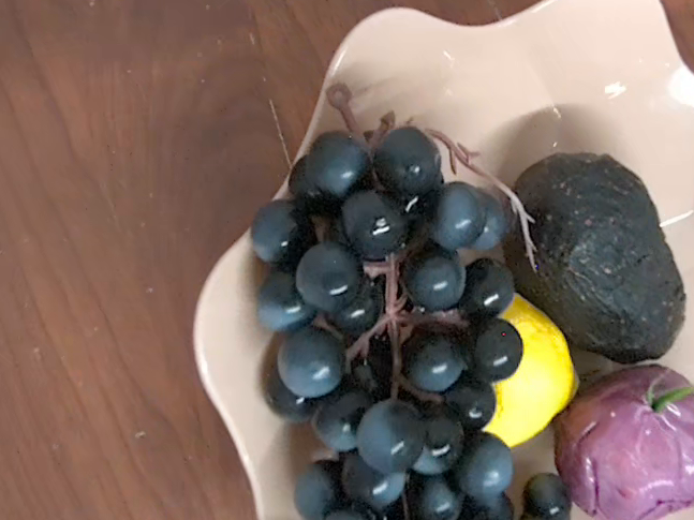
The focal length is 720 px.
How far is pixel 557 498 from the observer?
24.7 centimetres

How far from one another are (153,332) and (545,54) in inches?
6.81

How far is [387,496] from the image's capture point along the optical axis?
0.684 ft

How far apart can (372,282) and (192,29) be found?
135 mm

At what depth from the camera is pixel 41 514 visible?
0.878 ft

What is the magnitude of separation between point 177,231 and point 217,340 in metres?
0.07

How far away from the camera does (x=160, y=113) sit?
0.29 metres

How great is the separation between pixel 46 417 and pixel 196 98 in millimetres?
118

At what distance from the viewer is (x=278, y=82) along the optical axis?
29.5cm

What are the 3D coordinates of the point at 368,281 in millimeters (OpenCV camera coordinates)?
(8, 6, 212)

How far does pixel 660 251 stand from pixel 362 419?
12.8 centimetres

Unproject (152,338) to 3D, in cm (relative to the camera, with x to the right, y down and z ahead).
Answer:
(-6.6, 2.6, 27.8)

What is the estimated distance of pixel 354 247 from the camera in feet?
0.68

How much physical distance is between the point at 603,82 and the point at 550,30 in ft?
0.12

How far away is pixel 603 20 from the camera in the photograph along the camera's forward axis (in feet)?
0.84

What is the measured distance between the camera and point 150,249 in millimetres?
281

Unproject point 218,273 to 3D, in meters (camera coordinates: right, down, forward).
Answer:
(-0.034, 0.004, 0.216)

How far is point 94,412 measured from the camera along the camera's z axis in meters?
0.27
